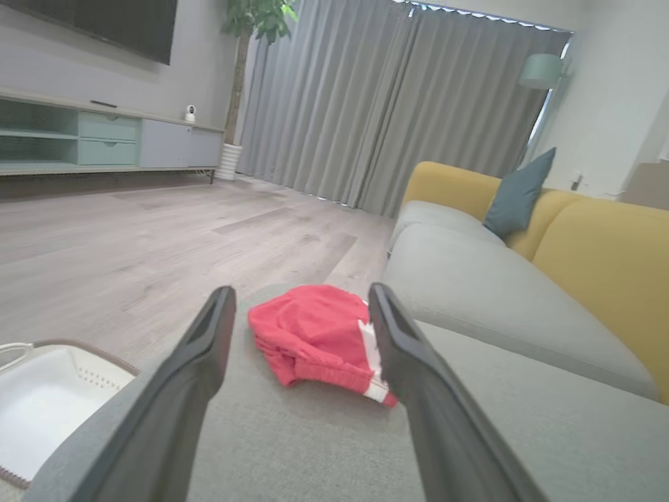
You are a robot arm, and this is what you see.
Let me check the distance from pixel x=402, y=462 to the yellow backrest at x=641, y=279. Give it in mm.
approximately 993 millimetres
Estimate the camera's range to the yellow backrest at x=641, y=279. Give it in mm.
approximately 937 millimetres
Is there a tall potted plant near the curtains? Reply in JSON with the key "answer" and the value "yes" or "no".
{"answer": "yes"}
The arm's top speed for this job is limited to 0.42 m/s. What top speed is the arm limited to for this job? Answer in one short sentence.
The arm is limited to a top speed of 0.42 m/s.
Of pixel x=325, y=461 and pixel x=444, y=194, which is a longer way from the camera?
pixel x=444, y=194
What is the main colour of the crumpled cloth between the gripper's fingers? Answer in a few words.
Red
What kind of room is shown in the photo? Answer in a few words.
A living room
